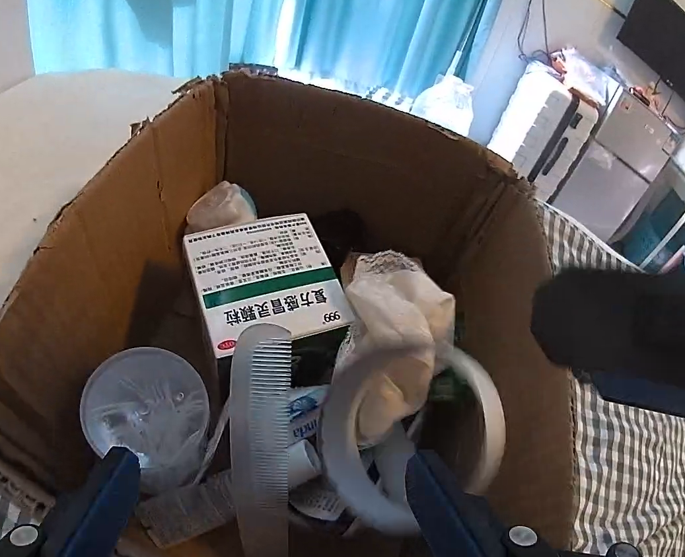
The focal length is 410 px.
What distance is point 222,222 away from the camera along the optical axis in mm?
258

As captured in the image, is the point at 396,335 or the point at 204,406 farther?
the point at 396,335

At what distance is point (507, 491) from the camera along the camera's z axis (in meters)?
0.161

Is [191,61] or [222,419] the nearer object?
[222,419]

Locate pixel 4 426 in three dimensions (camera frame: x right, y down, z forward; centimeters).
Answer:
(-12.6, 5.2, 10.6)

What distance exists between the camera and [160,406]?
0.163m

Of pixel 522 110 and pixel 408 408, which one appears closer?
pixel 408 408

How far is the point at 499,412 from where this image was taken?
19.5 centimetres

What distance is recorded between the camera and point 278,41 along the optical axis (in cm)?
178.6

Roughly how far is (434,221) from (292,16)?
193.2 cm

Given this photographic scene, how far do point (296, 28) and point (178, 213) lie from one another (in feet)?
6.448

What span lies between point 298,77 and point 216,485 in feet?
6.924

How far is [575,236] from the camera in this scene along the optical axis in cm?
48.0

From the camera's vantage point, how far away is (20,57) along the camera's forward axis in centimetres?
39.4

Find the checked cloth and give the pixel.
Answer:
(658, 488)

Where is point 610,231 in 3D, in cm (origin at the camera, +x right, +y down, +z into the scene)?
(136.4, -29.2, 173.0)

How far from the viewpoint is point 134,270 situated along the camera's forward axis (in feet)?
0.695

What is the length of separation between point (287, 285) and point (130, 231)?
0.297ft
